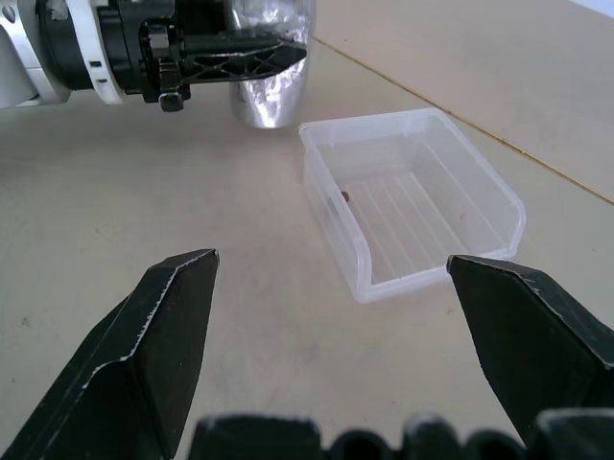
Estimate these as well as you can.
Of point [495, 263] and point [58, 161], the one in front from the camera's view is point [495, 263].
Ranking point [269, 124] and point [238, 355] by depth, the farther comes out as point [269, 124].
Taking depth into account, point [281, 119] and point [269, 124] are 0.9 centimetres apart.
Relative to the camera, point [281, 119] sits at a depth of 26.7 centimetres.
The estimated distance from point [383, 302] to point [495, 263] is 13.2 centimetres.
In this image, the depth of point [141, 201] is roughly 23.5 centimetres.
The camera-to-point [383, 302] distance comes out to 21.6 centimetres.
